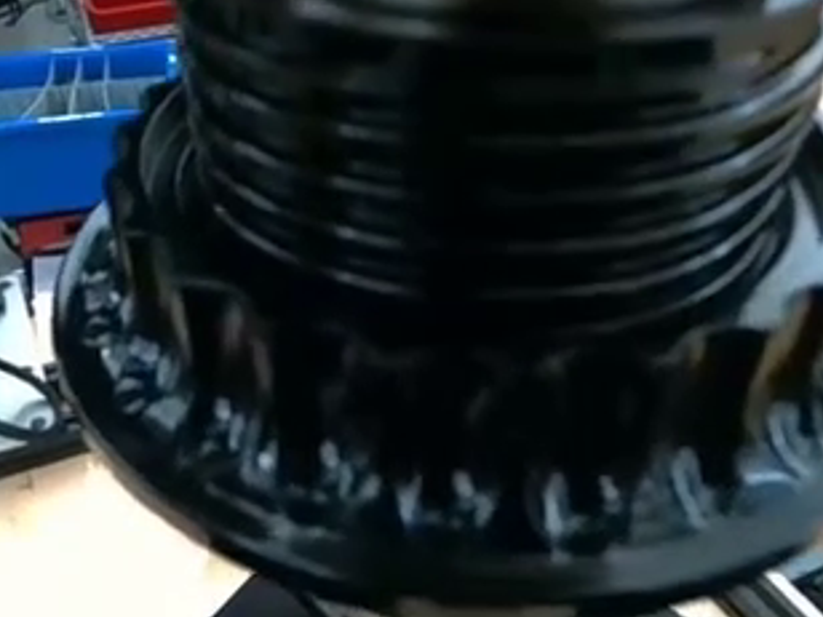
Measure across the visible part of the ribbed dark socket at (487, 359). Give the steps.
Actual size ≈ 3.6 cm
Opposite edges: (485, 605), (490, 17)
Size in pixels = √((490 - 485)² + (605 - 17)²) = 588 px
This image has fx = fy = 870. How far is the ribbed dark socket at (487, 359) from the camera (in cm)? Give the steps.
Depth = focal length × actual size / size in pixels = 870 × 3.6 / 588 = 5.3 cm
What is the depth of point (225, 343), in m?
0.060
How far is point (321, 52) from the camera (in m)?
0.053
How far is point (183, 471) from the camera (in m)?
0.061
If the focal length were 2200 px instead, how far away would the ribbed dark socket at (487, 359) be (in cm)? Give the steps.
Depth = focal length × actual size / size in pixels = 2200 × 3.6 / 588 = 13.5 cm
